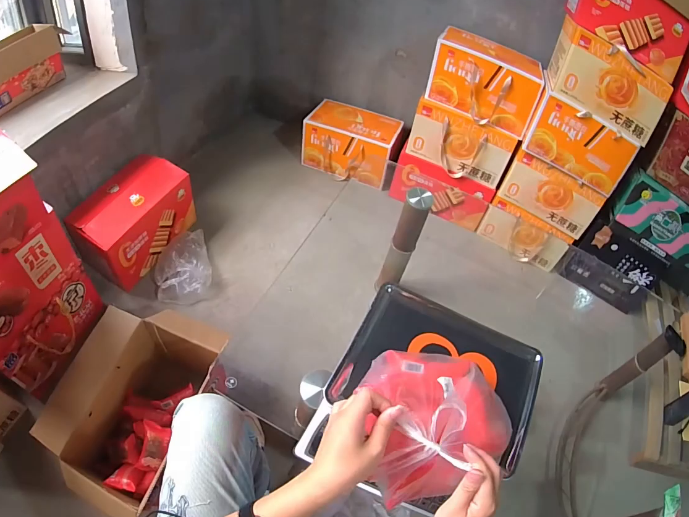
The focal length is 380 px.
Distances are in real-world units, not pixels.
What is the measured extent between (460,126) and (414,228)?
497 mm

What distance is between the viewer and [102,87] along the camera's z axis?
3.349 feet

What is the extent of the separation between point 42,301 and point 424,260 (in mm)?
1342

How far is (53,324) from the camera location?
0.864m

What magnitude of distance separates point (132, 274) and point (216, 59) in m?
0.974

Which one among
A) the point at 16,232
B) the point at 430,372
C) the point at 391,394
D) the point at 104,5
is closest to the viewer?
the point at 391,394

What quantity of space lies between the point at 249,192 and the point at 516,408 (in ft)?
4.298

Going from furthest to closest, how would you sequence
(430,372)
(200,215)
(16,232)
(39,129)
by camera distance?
(200,215) → (39,129) → (16,232) → (430,372)

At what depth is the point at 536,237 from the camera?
4.783 ft

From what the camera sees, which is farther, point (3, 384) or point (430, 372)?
point (3, 384)

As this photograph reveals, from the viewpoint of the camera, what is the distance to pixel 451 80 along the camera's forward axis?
1.202 m

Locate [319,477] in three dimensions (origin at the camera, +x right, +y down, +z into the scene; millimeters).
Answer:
(-17, 227, 348)

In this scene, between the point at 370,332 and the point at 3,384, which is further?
the point at 3,384

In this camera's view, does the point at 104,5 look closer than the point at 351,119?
Yes

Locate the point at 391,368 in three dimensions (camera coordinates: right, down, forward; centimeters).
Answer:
(7.0, 15.4, 51.9)

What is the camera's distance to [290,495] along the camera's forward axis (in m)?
0.344

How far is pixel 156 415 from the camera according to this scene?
81.7cm

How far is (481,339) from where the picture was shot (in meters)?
0.645

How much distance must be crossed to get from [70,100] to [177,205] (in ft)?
1.820

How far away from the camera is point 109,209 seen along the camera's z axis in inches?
42.05

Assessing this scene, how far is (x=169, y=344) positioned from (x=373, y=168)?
1105 mm

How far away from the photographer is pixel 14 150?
1.634ft

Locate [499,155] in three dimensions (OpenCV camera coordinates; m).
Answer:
(0.598, -0.375, 1.322)
